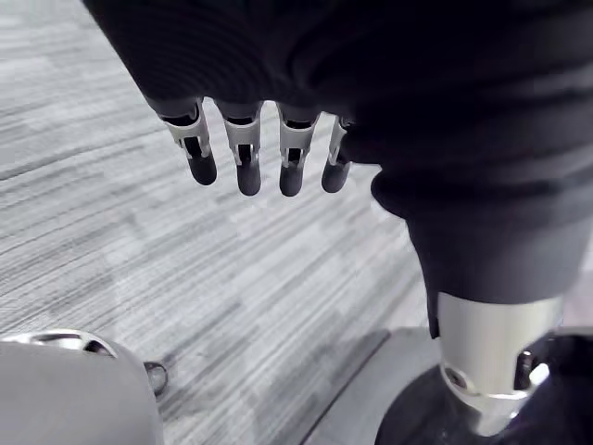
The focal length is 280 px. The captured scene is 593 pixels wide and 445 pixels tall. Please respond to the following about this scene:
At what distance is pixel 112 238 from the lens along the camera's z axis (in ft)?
1.73

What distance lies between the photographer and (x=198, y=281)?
585mm

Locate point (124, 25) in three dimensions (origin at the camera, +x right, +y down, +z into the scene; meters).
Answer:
(-0.042, -0.049, 0.066)

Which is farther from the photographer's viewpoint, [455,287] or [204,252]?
[204,252]

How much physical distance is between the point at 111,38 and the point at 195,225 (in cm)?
57.2

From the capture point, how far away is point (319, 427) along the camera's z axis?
0.62m

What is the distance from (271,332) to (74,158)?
1.705ft

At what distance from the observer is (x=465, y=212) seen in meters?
0.06

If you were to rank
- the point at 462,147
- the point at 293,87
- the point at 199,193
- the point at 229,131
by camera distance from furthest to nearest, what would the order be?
the point at 199,193
the point at 229,131
the point at 293,87
the point at 462,147

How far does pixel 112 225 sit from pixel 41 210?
0.349ft

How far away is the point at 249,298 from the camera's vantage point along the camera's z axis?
62.5 centimetres

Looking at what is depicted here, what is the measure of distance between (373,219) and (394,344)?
362mm

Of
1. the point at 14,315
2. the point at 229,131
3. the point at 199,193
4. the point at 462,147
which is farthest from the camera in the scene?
the point at 199,193

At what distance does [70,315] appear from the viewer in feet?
1.55

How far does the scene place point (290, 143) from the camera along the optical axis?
0.15 meters

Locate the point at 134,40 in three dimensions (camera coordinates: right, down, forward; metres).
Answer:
(-0.042, -0.048, 0.070)

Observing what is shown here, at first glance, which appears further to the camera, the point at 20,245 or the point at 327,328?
the point at 327,328

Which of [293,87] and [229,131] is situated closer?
[293,87]

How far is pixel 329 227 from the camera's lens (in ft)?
2.56

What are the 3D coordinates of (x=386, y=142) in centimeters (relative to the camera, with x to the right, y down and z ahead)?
(2.0, -2.1, 6.7)

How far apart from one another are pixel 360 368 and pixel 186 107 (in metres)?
0.74

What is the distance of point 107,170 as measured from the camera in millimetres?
553

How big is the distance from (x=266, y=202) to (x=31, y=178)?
0.44 m
